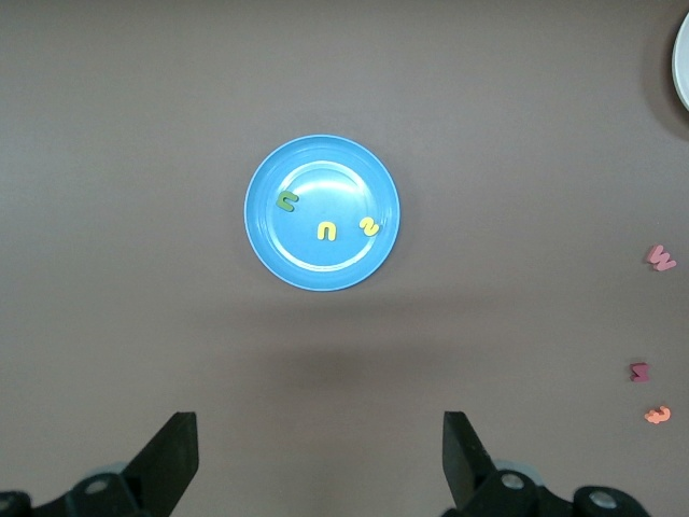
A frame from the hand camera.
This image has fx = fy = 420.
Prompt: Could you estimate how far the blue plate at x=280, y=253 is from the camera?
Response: roughly 55.0 centimetres

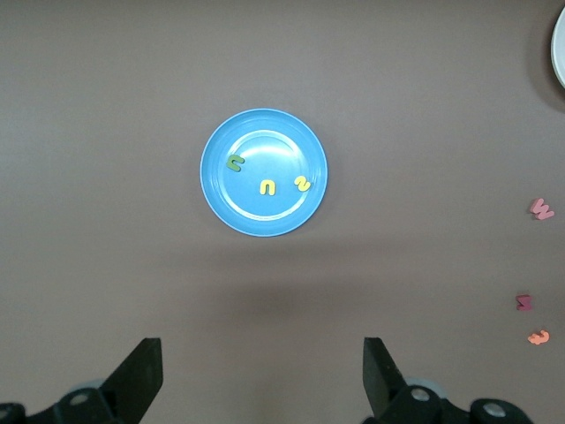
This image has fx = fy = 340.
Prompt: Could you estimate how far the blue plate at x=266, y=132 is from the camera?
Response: roughly 54.0 centimetres

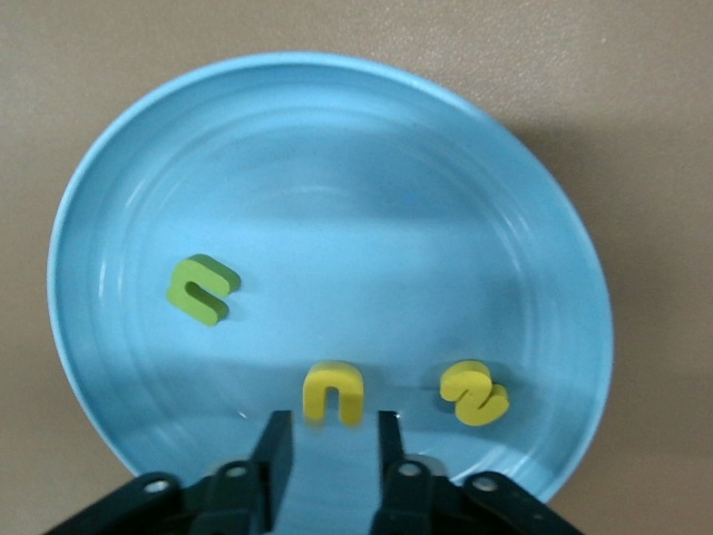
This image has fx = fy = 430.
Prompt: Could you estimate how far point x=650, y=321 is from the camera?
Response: roughly 15.1 centimetres

